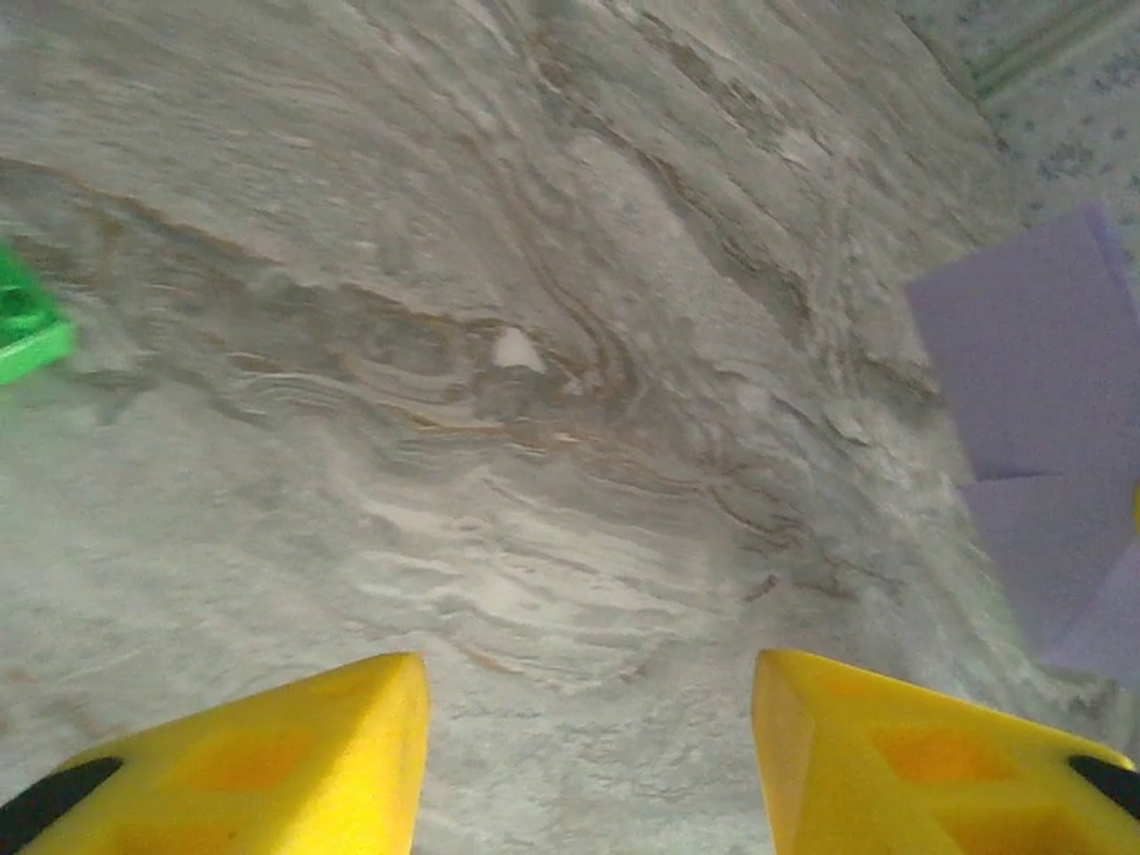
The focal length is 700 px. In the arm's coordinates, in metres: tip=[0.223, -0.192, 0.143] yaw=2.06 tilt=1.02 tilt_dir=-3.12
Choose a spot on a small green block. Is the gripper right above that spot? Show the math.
Small green block: at (25, 330)
Going straight down, the gripper lands at: (306, 711)
Gap right in the image ~ -0.084 m
Gap up in the image ~ 0.080 m
Image right, in the arm's axes = (cos(yaw), sin(yaw)) = (cos(2.06), sin(2.06)) = (-0.470, 0.883)
Image up, in the arm's axes = (-sin(yaw), cos(yaw)) = (-0.883, -0.470)
Move = gap right * image right + gap up * image up = -0.084 * (-0.470, 0.883) + 0.080 * (-0.883, -0.470) = (-0.031, -0.112) m
Target = tip + move = (0.223, -0.192) + (-0.031, -0.112) = (0.192, -0.304) m
Distance to move = sqrt((-0.031)**2 + (-0.112)**2) = 0.116 m
Lined up (within 0.02 m)? 0.116 >= 0.02, so no
